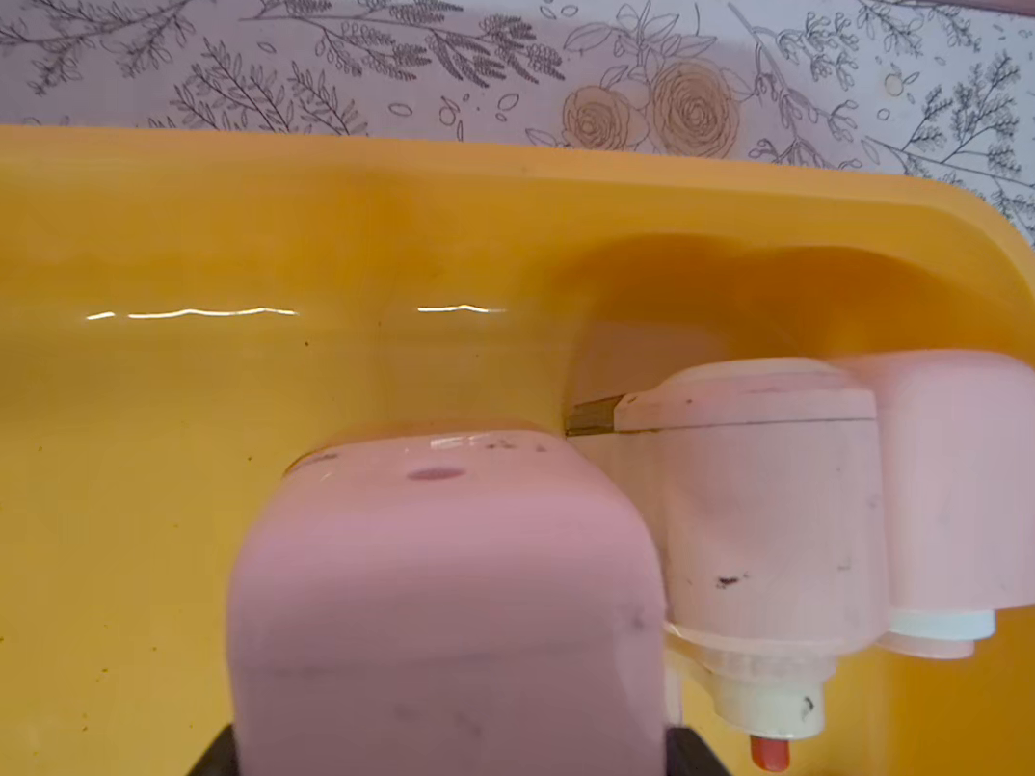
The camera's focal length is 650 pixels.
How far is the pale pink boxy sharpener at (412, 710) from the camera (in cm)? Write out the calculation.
Actual span: about 5.0 cm
Edges: (235, 711), (662, 710)
Apparent span = sqrt((662 - 235)^2 + (711 - 710)^2) = 427 px
Depth = focal length * actual span / apparent span = 650 * 5.0 / 427 = 7.6 cm
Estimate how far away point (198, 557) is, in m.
0.201
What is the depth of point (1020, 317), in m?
0.192
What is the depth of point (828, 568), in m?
0.145
